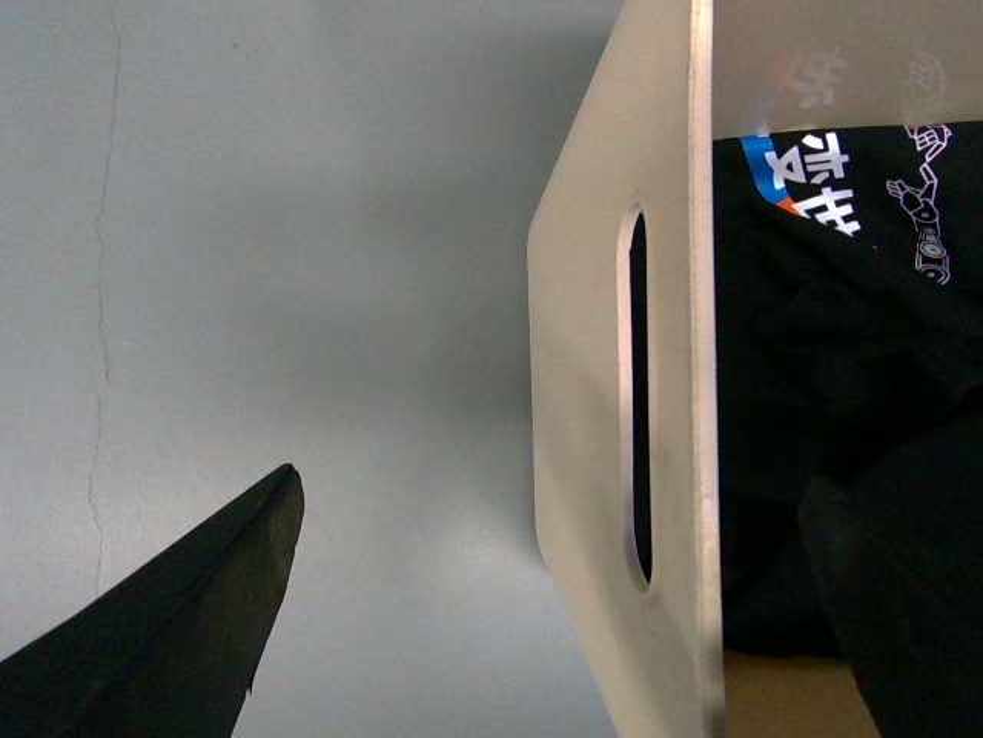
left or right to line up w/ the black garment located at (851, 314)?
Answer:
From what I can see, right.
How much does the wrist need to advance for the fingertips to be even with the black garment located at (851, 314), in centimetres? No need to be exact.
Answer:
About 17 centimeters.
